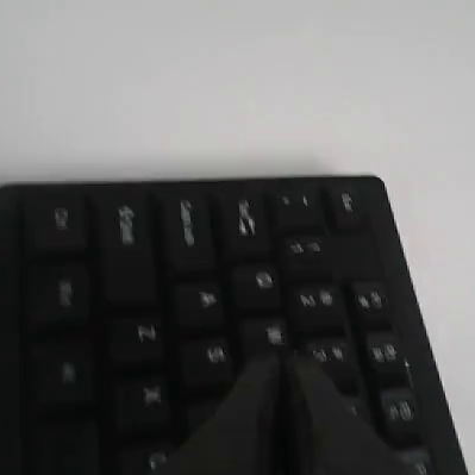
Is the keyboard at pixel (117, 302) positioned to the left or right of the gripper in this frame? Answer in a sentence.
To line up with the keyboard at pixel (117, 302), the gripper must shift left.
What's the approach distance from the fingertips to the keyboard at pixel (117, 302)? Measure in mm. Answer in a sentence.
Ignoring sideways offset, the keyboard at pixel (117, 302) is ahead of the fingertips along the tool axis by 56 mm.
